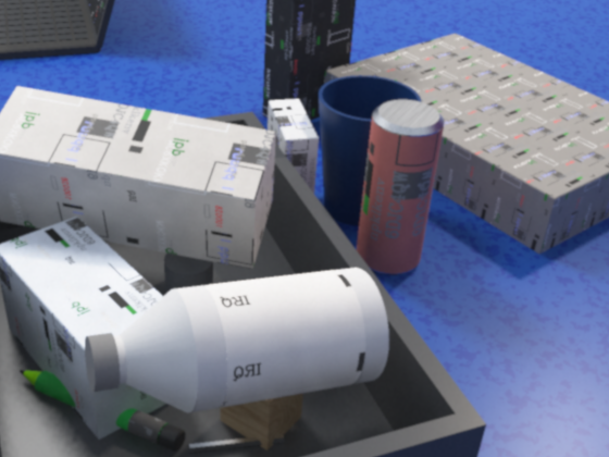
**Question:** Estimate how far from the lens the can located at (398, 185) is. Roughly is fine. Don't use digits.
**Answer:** sixty-two centimetres

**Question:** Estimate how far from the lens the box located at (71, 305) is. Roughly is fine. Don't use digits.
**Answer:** fifty centimetres

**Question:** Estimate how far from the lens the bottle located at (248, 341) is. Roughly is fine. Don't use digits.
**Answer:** forty-four centimetres

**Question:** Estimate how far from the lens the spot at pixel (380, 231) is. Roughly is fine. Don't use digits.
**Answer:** sixty-four centimetres

